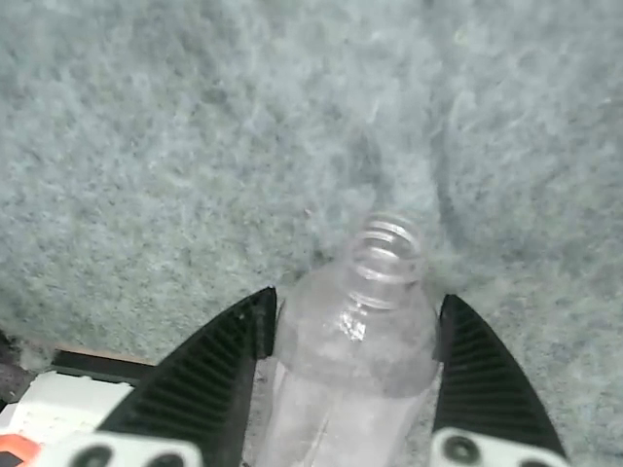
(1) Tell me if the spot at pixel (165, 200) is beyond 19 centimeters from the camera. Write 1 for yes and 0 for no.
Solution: 0
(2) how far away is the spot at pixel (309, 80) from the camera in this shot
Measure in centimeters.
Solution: 9.9 centimeters
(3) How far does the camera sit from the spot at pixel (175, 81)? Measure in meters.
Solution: 0.103 meters
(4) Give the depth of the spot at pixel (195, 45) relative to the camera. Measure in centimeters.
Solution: 9.8 centimeters
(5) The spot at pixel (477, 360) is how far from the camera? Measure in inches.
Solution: 4.0 inches
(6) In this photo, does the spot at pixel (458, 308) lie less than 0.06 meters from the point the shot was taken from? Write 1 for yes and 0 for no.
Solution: 0
